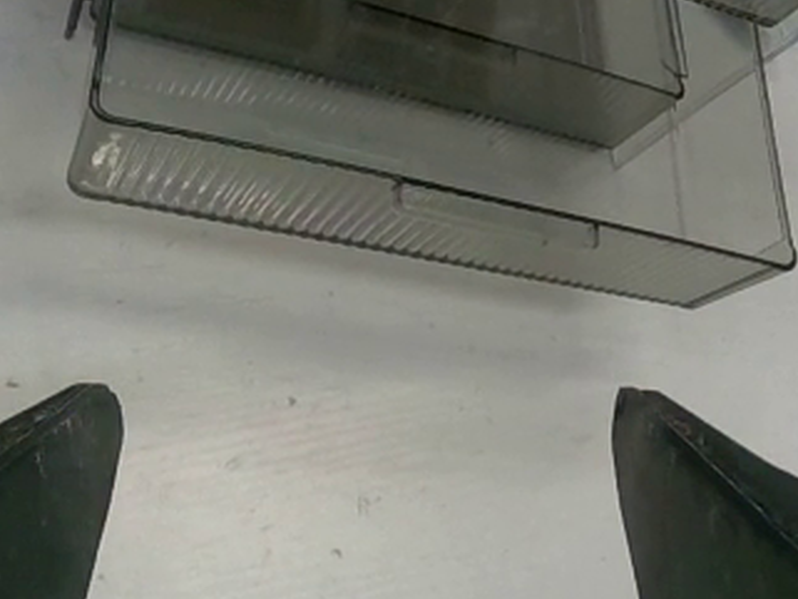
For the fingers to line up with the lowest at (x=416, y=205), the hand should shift 1.0 centimeters to the right.
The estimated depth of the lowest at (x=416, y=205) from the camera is 29.0 centimeters.
